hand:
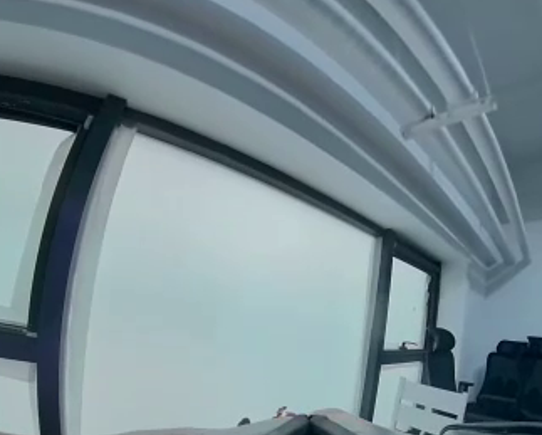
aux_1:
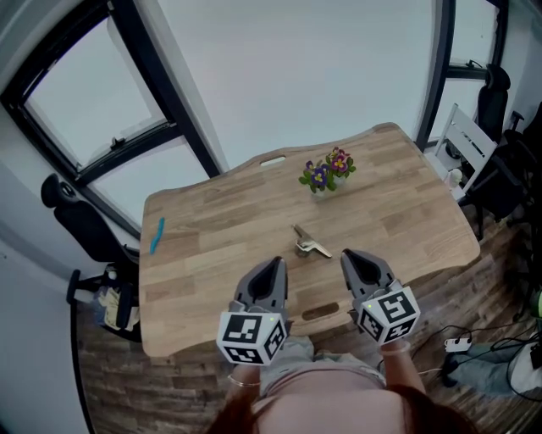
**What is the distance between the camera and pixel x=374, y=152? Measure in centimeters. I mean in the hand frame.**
131

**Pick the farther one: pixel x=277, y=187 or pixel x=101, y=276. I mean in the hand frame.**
pixel x=277, y=187

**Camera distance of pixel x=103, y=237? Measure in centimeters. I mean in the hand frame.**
88

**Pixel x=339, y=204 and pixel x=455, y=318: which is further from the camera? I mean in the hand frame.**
pixel x=455, y=318

